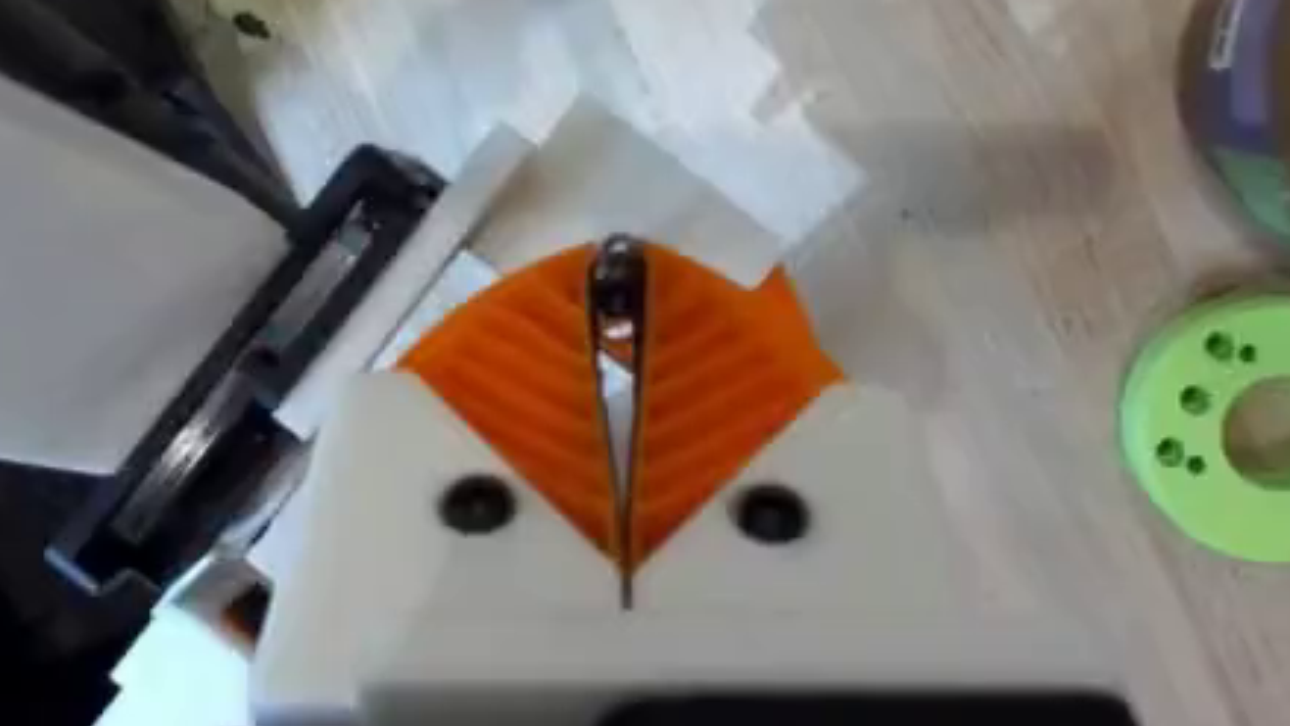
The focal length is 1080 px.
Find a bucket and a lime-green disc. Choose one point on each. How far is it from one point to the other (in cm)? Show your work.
Bucket: at (1247, 69), depth ≈ 29.7 cm
Lime-green disc: at (1279, 518), depth ≈ 35.1 cm
Gap across the image ≈ 14.6 cm
Depth gap = 35.1 − 29.7 = 5.4 cm
Distance = √(gap across the image² + depth gap²) = √(14.6² + 5.4²) = 15.6 cm
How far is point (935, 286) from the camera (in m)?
0.377
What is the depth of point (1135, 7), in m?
0.361
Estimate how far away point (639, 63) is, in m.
0.383
